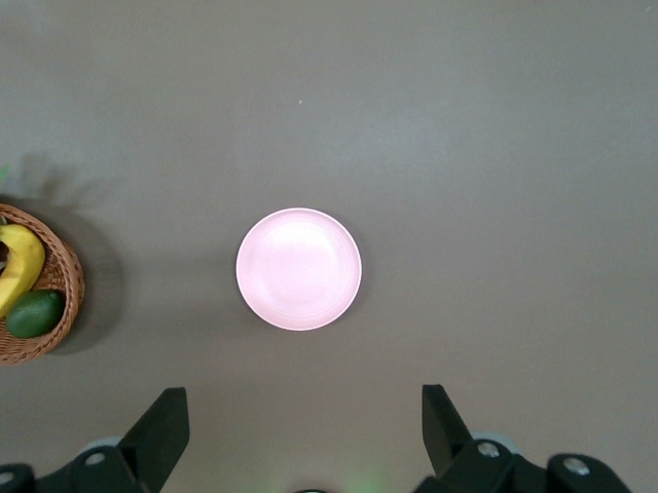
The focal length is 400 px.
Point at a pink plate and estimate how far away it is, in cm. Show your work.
Location: (298, 270)
Endpoints: (235, 269), (362, 269)
Size in pixels = 362 - 235 = 127 px
Actual size ≈ 19.9 cm
Depth = focal length * actual size / size in pixels = 400 * 19.9 / 127 = 62.7 cm
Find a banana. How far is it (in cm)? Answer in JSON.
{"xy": [19, 270], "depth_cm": 58.9}
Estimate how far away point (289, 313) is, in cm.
65.0
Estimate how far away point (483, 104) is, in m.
0.615
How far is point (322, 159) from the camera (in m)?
0.624
